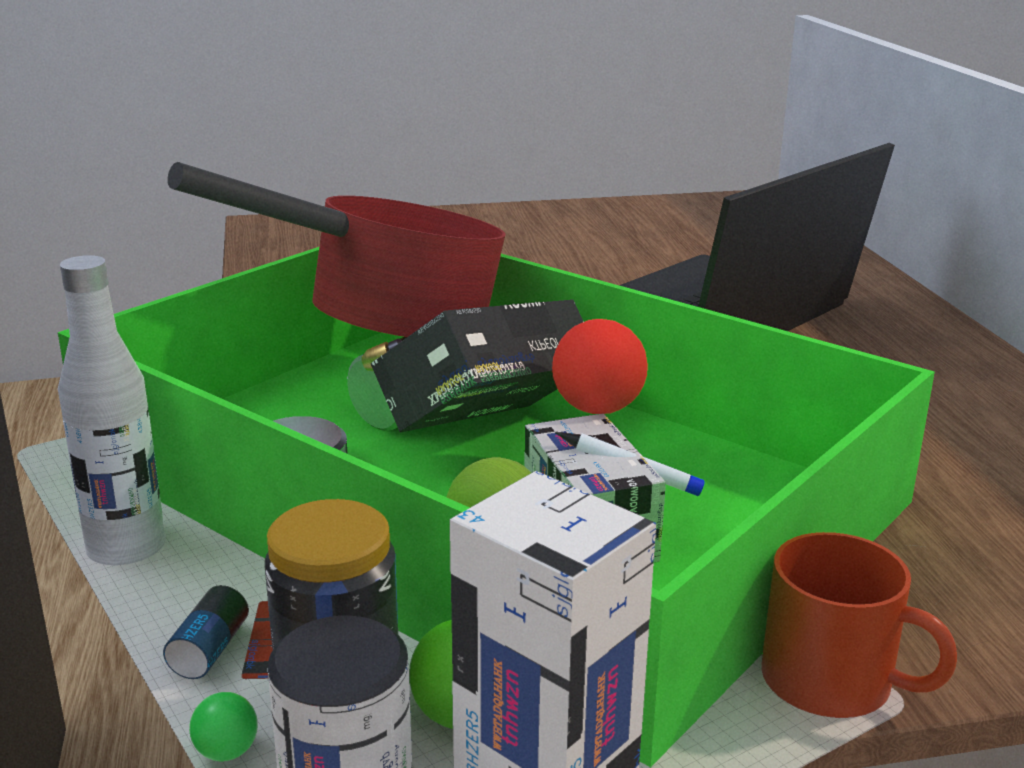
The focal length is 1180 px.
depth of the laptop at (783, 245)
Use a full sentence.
The camera sees the laptop at (783, 245) at a depth of 1219 millimetres.
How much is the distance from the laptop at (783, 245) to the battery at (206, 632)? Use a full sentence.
Measured in 3D, the distance from the laptop at (783, 245) to the battery at (206, 632) is 724 millimetres.
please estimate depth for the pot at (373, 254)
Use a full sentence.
The estimated depth of the pot at (373, 254) from the camera is 1030 millimetres.
